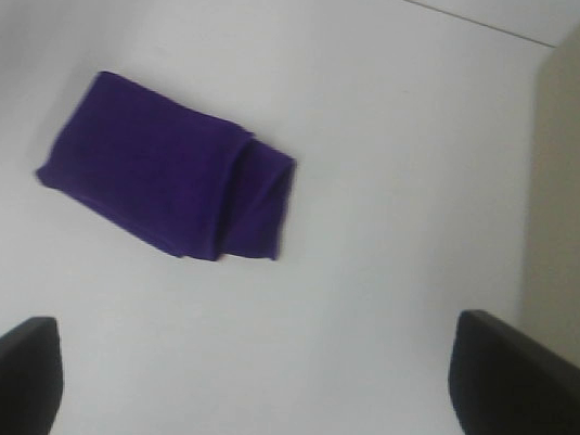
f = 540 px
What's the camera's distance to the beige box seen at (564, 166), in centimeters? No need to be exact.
about 41 centimeters
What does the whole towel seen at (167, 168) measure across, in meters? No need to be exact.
about 0.12 meters
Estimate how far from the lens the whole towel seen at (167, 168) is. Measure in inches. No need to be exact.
about 18 inches
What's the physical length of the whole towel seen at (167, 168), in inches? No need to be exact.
about 8 inches
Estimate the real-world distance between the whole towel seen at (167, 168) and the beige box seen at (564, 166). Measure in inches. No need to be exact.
about 12 inches
